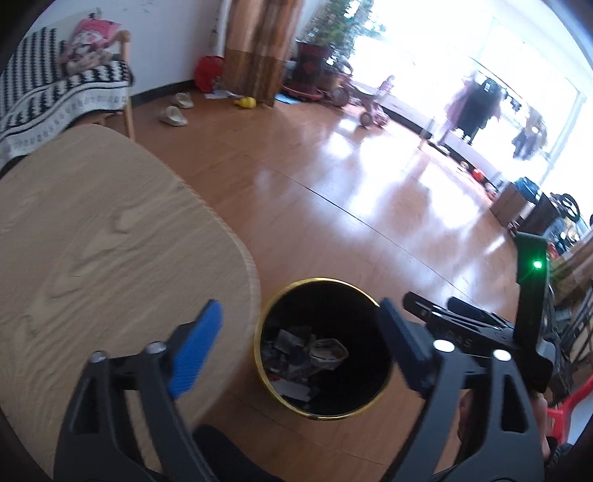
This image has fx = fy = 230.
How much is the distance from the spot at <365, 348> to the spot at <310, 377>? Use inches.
About 5.7 inches.

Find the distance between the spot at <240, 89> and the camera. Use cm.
About 151.9 centimeters.

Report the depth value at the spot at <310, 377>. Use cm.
About 44.9 centimeters.

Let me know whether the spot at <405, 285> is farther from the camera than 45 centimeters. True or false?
True.

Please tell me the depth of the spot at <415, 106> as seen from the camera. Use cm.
About 223.3 centimeters.

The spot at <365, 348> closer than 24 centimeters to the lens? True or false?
False.

